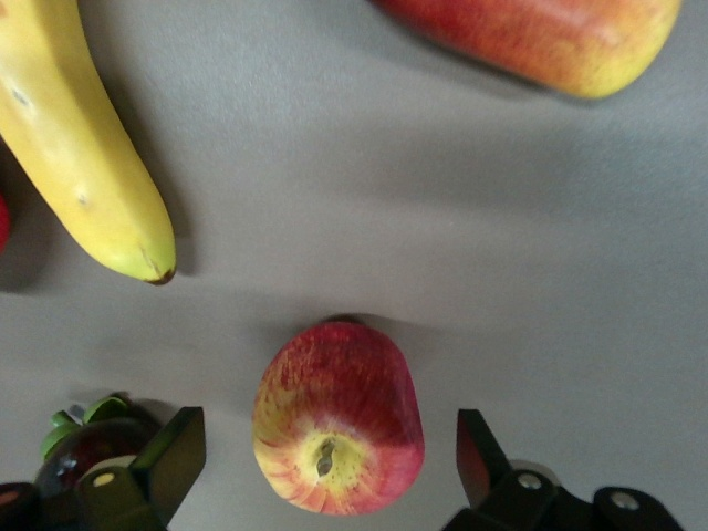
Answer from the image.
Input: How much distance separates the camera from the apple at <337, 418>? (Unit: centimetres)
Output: Roughly 15 centimetres from the viewpoint.
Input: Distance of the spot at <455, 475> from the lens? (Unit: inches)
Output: Looks like 9 inches.
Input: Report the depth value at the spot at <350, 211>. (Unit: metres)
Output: Close to 0.19 metres.
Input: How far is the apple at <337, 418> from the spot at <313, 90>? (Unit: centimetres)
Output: Straight line: 13 centimetres.
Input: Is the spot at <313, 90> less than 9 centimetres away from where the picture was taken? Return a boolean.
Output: False
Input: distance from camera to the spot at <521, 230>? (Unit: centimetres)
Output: Roughly 19 centimetres from the viewpoint.
